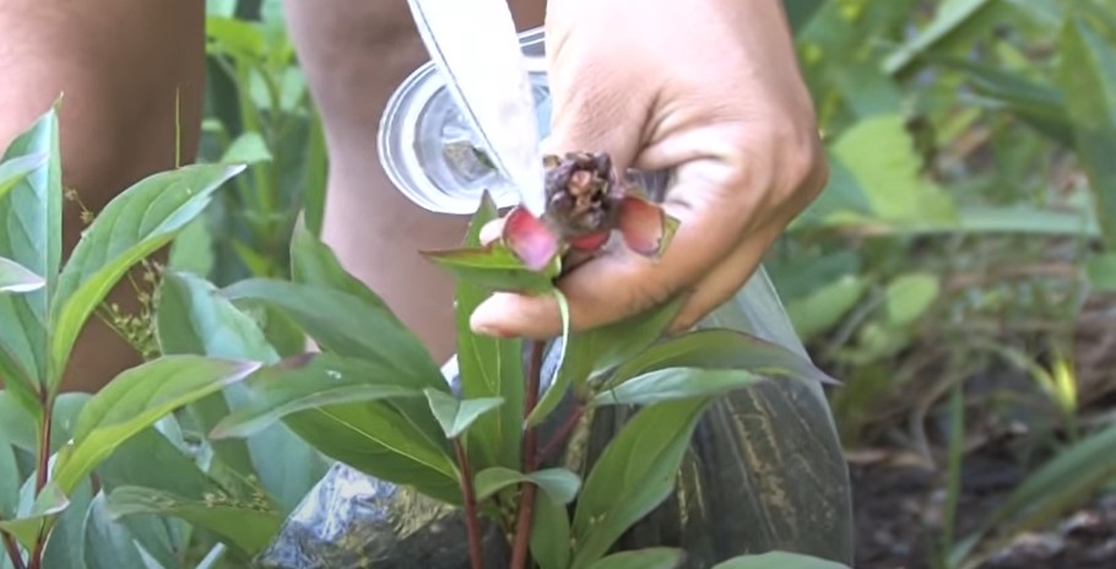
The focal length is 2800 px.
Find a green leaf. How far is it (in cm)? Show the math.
Position in the image: (489, 368)
Edge pixels: (482, 196), (499, 464)
Size in pixels = √((499 − 482)² + (464 − 196)²) = 269 px
Physical size ≈ 7.4 cm
Distance from the camera = focal length × physical size / size in pixels = 2800 × 7.4 / 269 = 77.0 cm
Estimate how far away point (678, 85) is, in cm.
78.5
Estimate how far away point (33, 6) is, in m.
1.035
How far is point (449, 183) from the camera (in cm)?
87.9
